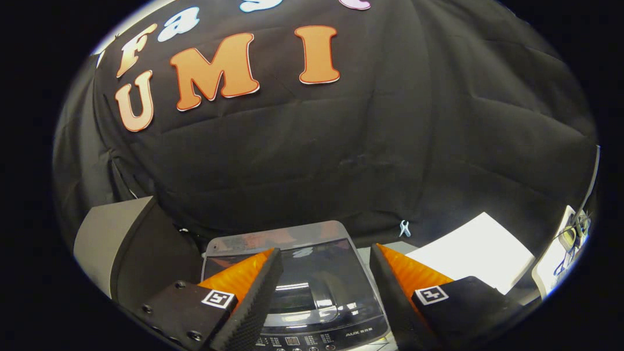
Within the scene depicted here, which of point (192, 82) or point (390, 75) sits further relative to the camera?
point (390, 75)

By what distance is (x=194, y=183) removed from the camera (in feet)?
2.825

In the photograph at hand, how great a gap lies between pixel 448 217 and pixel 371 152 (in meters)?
0.775

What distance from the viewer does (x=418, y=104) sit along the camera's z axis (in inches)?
34.53

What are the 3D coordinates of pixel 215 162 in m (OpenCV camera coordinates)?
(-0.473, -0.071, 0.825)

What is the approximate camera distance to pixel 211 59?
546mm

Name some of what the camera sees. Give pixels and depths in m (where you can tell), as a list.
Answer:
- small clip (405, 228): 1.298 m
- grey panel (106, 238)
- washing machine (297, 290)
- control panel (303, 340)

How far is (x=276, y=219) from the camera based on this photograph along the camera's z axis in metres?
1.087

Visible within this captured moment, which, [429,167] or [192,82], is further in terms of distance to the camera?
[429,167]

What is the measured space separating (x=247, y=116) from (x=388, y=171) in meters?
0.853

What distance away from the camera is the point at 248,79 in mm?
656

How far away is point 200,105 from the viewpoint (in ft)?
2.152

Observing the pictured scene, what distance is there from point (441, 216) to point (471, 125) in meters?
0.739

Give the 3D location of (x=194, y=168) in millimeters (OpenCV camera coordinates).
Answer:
(-602, -36, 816)

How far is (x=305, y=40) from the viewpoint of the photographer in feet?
2.023

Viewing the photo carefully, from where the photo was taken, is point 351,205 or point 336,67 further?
point 351,205

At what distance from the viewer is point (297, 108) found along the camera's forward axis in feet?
2.604

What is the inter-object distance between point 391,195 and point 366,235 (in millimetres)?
448
